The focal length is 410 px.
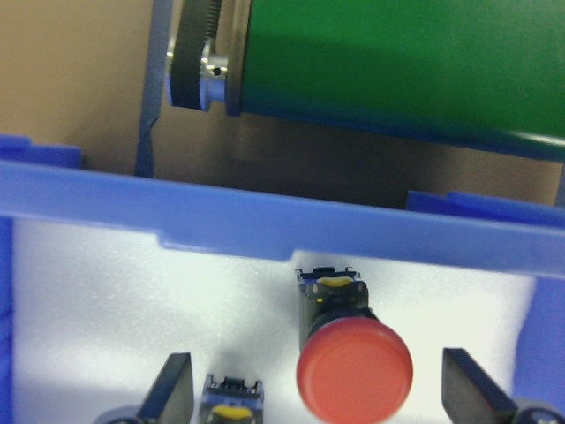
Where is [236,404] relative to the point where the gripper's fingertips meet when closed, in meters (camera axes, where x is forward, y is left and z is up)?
(0.027, 0.034, -0.030)

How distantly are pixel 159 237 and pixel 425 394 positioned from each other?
0.691 ft

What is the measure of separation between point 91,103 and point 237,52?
0.360 ft

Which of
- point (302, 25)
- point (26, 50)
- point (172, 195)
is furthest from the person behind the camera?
point (26, 50)

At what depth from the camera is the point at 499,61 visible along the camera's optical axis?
15.9 cm

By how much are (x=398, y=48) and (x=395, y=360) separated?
0.113 meters

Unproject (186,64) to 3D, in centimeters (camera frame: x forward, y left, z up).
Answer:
(15.1, 3.6, 5.4)

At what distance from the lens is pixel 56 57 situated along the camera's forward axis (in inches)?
8.44

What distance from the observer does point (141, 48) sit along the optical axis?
8.51 inches

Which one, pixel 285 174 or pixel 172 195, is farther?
pixel 285 174

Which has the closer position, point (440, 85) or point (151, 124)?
point (440, 85)

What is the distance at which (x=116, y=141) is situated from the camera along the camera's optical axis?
22.2cm

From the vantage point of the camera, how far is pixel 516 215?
13.9 cm

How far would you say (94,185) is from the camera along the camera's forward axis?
9.2 cm

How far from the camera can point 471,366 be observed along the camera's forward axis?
129mm

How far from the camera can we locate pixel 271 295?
229 millimetres

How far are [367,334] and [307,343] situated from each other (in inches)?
0.81

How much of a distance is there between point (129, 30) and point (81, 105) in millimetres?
47

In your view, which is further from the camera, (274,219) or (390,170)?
(390,170)

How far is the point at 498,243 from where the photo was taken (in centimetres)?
9.9

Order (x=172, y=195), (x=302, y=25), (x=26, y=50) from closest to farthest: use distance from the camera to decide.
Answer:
1. (x=172, y=195)
2. (x=302, y=25)
3. (x=26, y=50)

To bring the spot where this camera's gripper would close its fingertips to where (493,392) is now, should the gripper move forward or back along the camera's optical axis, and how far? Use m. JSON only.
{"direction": "back", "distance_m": 0.046}

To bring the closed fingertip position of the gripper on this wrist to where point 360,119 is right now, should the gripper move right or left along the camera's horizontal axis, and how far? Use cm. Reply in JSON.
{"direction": "right", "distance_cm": 1.8}

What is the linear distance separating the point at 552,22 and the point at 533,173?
102 millimetres

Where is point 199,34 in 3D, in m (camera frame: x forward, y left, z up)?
(0.151, 0.031, 0.065)

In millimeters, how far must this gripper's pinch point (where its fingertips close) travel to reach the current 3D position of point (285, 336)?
73

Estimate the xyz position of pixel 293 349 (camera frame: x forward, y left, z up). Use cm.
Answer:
(23.2, -0.5, -7.7)
